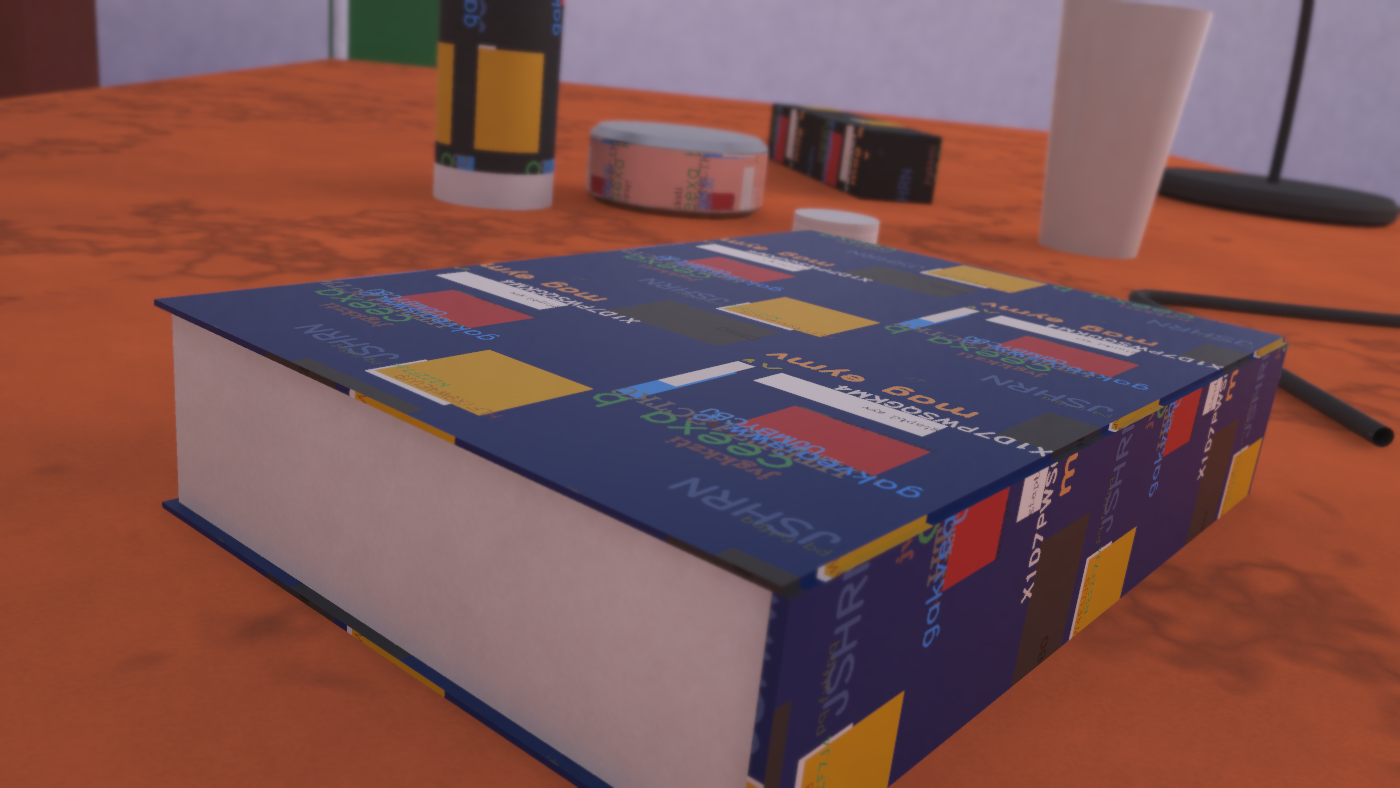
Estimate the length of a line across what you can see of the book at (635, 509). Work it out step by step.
Physical size ≈ 19.5 cm
Opposite edges: (164, 509), (1230, 509)
Apparent size = 1230 − 164 = 1066 px
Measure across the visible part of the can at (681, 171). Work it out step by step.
Physical size ≈ 8.2 cm
Opposite edges: (588, 161), (764, 180)
Apparent size = √((764 − 588)² + (180 − 161)²) = 177 px
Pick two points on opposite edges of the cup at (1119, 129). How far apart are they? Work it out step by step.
Physical size ≈ 5.4 cm
Opposite edges: (1050, 122), (1173, 135)
Apparent size = √((1173 − 1050)² + (135 − 122)²) = 124 px
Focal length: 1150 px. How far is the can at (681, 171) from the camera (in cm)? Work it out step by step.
Distance from the camera = focal length × physical size / apparent size = 1150 × 8.2 / 177 = 53.3 cm
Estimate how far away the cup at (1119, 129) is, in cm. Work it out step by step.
Distance from the camera = focal length × physical size / apparent size = 1150 × 5.4 / 124 = 50.1 cm
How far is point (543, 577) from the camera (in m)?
0.129
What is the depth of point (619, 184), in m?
0.521
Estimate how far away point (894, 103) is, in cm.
361.6
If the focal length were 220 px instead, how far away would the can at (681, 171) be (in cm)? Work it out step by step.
Distance from the camera = focal length × physical size / apparent size = 220 × 8.2 / 177 = 10.2 cm
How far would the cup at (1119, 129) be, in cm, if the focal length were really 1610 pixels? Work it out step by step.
Distance from the camera = focal length × physical size / apparent size = 1610 × 5.4 / 124 = 70.1 cm
